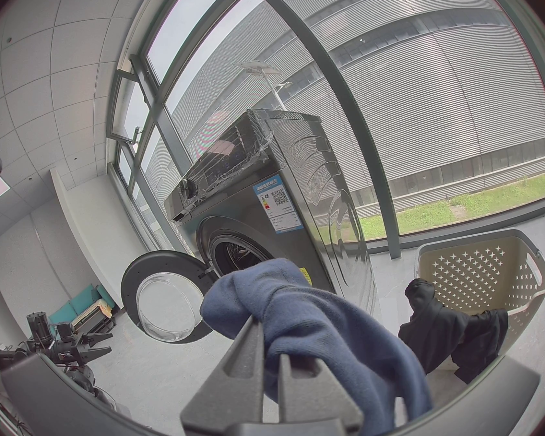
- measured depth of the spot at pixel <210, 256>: 62.4 cm.
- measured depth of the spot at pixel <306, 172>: 35.1 cm.
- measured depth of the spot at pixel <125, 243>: 291.1 cm.
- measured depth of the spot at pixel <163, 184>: 213.1 cm.
